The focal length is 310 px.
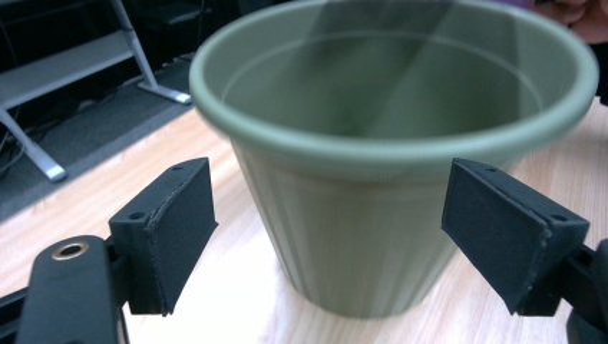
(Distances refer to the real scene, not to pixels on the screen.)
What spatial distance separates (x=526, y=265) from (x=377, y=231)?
0.293 ft

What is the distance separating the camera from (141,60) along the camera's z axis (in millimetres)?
1878

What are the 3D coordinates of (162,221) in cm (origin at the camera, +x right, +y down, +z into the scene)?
(-3.2, 1.1, 7.1)

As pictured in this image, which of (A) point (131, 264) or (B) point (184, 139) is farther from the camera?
(B) point (184, 139)

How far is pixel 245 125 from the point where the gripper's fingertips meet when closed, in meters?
0.047

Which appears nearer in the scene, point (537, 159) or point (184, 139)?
point (537, 159)

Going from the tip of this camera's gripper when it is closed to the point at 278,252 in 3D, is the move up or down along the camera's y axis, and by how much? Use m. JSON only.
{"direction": "down", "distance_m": 0.057}

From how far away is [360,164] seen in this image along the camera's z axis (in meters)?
0.117

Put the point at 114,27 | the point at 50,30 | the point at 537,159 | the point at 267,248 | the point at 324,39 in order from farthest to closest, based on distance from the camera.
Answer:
1. the point at 114,27
2. the point at 50,30
3. the point at 537,159
4. the point at 267,248
5. the point at 324,39

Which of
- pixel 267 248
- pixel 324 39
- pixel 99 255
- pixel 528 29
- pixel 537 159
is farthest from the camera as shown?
pixel 537 159

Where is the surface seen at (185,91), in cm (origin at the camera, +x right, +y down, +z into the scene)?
(-73.7, -50.6, 193.3)

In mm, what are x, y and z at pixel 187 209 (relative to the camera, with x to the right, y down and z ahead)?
(-31, 10, 83)

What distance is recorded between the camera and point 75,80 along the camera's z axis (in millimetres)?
1800

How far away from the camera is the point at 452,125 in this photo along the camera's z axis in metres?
0.259

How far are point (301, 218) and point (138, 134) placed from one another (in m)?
1.744

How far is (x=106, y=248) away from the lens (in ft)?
0.216

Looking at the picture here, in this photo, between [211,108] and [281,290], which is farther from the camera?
[281,290]

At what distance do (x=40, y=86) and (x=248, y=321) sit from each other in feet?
6.115

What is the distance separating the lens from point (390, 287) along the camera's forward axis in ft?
0.684

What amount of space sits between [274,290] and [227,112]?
19.7 centimetres

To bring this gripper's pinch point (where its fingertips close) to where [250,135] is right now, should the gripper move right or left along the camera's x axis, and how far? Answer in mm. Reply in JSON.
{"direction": "left", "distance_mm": 32}

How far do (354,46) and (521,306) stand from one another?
0.829ft

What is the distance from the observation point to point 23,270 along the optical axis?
319 millimetres

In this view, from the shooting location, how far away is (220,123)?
138mm

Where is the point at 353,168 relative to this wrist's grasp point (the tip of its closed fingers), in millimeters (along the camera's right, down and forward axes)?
(9, -9, 5)

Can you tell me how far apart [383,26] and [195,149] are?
30.5 centimetres

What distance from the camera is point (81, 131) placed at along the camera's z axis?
170.7cm
